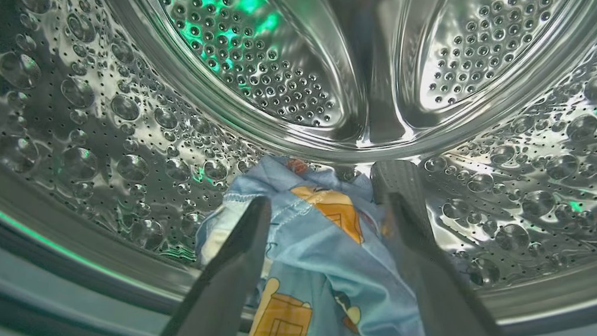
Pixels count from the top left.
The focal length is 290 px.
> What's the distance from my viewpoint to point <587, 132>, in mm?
211 mm
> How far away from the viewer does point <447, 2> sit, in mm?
259 mm
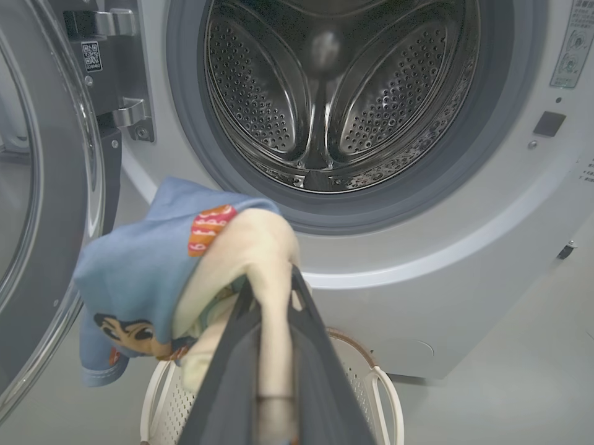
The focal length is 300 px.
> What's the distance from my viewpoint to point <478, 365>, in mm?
693 mm
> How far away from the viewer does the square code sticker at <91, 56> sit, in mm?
221 mm
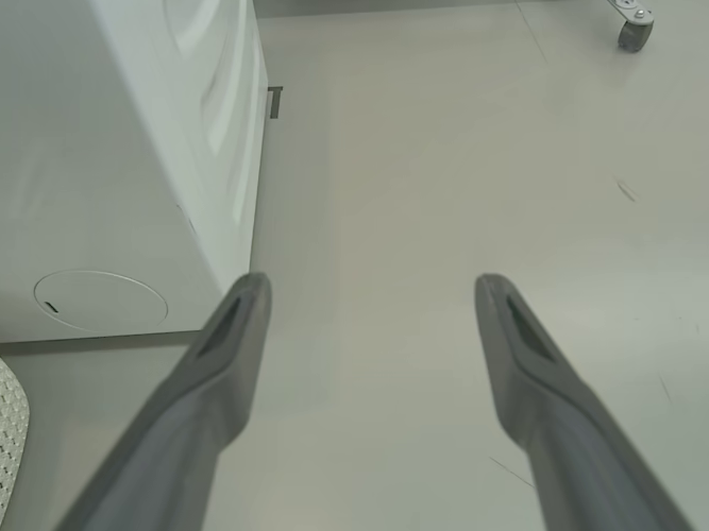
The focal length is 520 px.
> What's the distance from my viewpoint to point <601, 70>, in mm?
869 mm
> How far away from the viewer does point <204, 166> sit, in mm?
449 mm
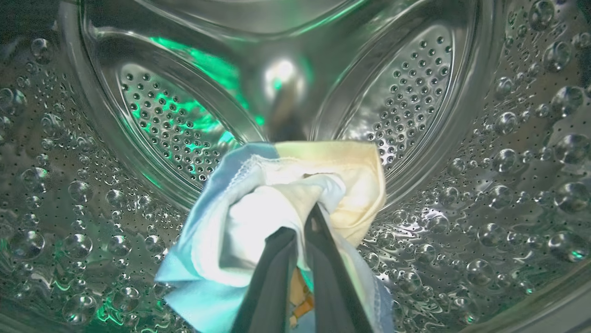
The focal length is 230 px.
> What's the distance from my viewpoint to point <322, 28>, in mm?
236 mm
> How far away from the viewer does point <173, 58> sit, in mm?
252 mm
